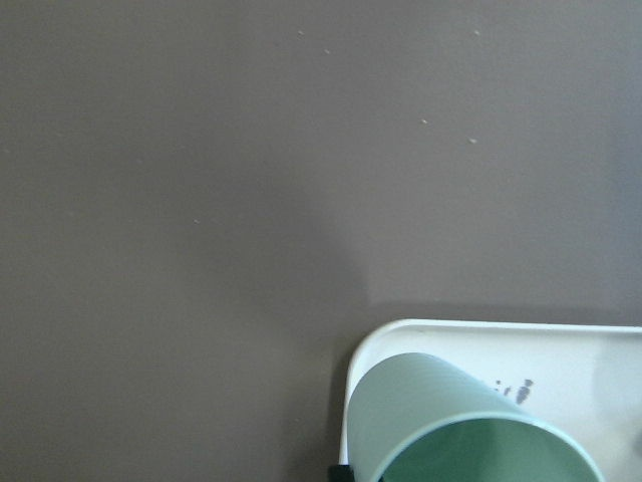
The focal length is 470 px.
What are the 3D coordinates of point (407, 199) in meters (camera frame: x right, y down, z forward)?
(0.049, -0.025, 0.266)

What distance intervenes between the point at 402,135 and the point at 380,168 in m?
0.023

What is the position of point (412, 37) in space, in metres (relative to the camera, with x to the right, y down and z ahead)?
(0.051, -0.115, 0.261)

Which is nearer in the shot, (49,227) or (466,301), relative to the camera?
(49,227)

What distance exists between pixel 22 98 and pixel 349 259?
188 millimetres

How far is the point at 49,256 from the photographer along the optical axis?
0.793 feet

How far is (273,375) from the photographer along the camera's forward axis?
26.2cm

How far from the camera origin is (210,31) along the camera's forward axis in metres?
0.246

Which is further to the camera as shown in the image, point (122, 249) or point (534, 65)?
point (534, 65)

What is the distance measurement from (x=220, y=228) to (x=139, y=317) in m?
0.064

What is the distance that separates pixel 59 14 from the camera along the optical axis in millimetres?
235

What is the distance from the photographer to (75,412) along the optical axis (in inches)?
9.79

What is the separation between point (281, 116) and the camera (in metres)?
0.253

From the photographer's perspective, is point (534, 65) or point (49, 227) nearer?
point (49, 227)

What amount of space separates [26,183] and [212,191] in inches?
3.66

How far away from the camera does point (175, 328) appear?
253 millimetres

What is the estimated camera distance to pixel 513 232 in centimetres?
27.7

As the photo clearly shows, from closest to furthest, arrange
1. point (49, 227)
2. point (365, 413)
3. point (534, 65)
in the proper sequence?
point (365, 413), point (49, 227), point (534, 65)

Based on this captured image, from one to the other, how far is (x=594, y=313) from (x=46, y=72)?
13.31 inches

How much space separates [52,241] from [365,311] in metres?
0.171

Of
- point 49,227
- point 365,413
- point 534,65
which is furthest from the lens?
point 534,65

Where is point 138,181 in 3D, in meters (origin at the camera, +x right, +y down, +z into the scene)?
(-0.096, -0.033, 0.246)

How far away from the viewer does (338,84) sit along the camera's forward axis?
257 millimetres
